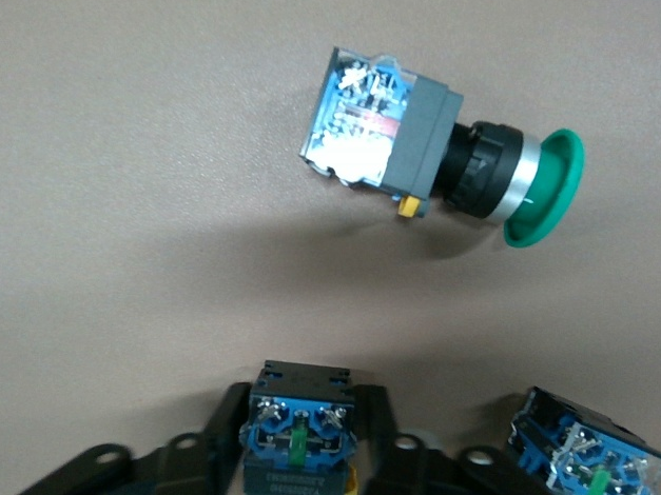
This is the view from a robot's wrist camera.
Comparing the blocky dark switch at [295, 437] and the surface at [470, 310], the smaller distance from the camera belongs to the blocky dark switch at [295, 437].
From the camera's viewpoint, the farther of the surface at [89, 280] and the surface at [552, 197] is the surface at [89, 280].
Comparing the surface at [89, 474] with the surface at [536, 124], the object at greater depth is the surface at [536, 124].
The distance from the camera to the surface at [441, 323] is 15.4cm.
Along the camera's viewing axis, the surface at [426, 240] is 15.1cm out.
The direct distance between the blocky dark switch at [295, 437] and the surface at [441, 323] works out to 6.7cm.
